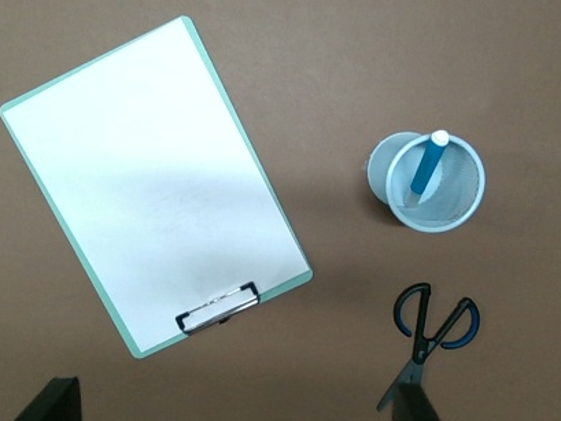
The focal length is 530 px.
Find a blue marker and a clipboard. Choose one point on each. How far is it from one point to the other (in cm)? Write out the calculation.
Blue marker: pixel (439, 140), depth ≈ 44.8 cm
Clipboard: pixel (133, 144), depth ≈ 55.8 cm
Offset in the image plane ≈ 28.8 cm
Depth offset = 55.8 - 44.8 = 11.0 cm
Distance = √(offset in the image plane² + depth offset²) = √(28.8² + 11.0²) = 30.8 cm
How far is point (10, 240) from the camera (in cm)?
57.2
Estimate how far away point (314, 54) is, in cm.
54.9
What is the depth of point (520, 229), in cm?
58.1
